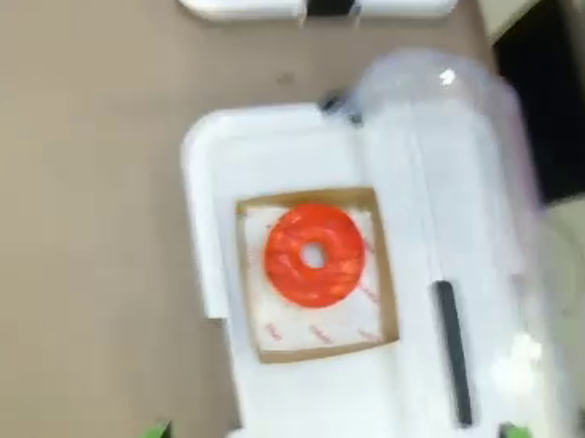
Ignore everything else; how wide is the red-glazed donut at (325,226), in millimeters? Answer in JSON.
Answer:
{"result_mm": 85}
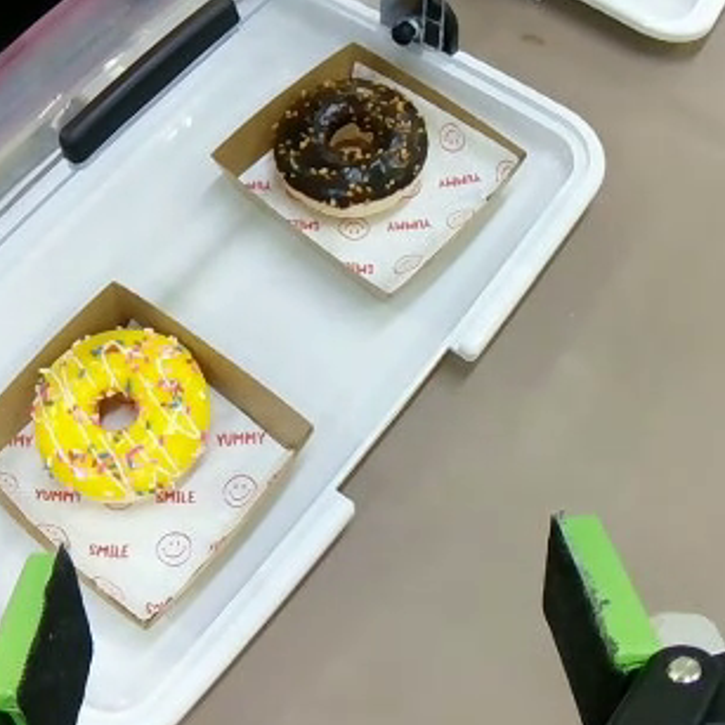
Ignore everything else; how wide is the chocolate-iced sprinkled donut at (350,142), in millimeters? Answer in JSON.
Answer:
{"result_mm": 90}
